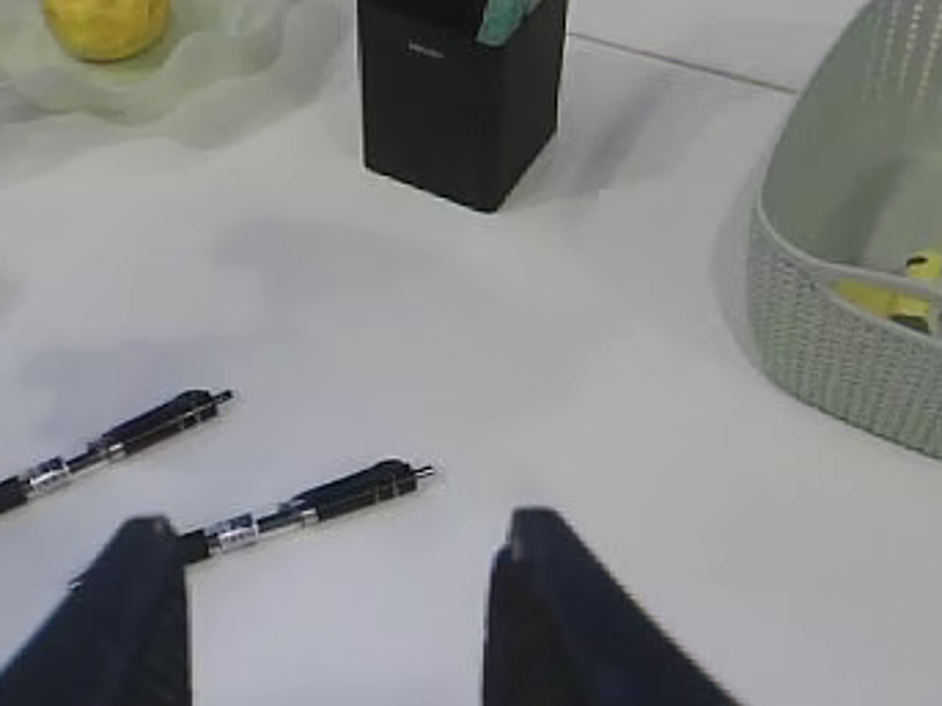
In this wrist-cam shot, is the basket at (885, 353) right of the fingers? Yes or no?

yes

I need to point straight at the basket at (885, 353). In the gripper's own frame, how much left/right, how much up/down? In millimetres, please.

210 to the right, 160 down

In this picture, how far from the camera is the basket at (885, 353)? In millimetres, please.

496

